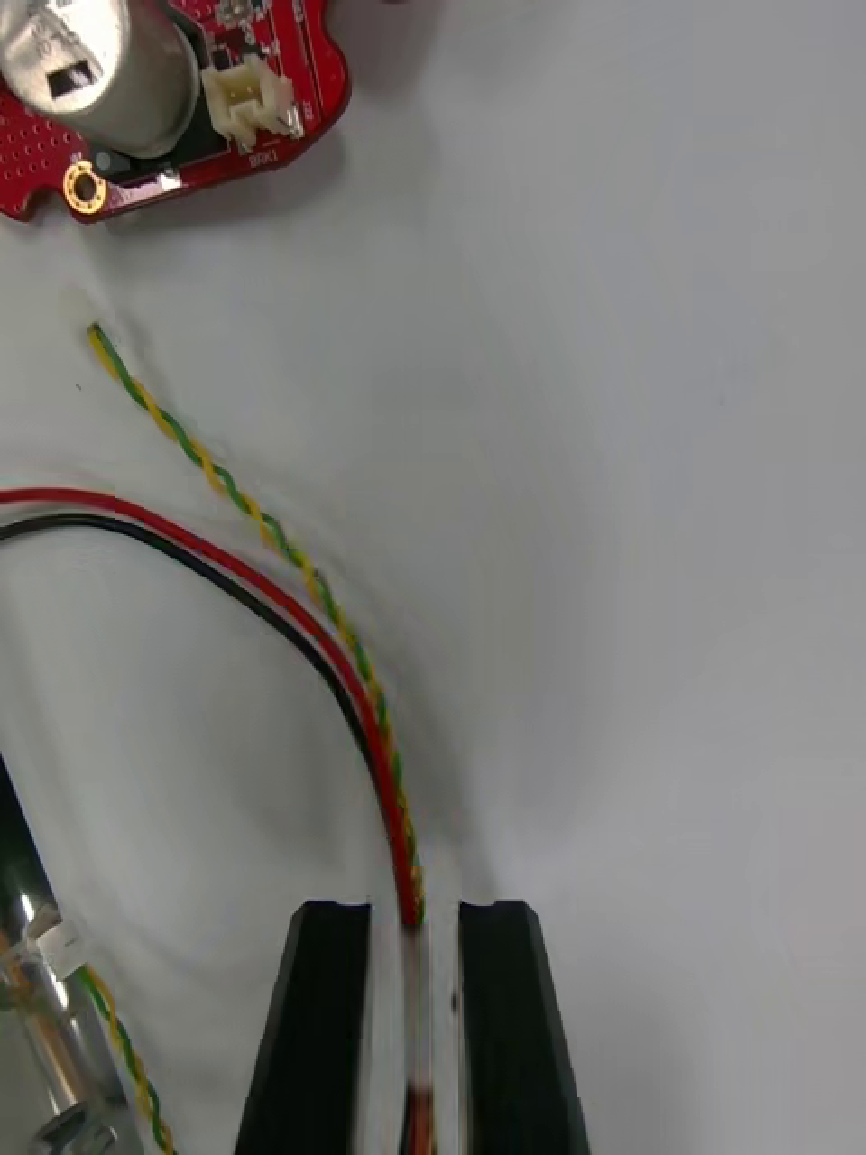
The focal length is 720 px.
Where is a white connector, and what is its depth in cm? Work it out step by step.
Pixel: (251, 98)
Edges: (210, 111), (293, 92)
Apparent size = sqrt((293 - 210)^2 + (111 - 92)^2) = 85 px
True size ≈ 1.0 cm
Depth = focal length * true size / apparent size = 720 * 1.0 / 85 = 8.5 cm
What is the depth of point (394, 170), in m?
0.09
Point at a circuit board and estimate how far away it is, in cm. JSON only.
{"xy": [35, 157], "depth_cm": 9.1}
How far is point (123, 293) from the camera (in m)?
0.10
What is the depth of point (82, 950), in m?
0.12
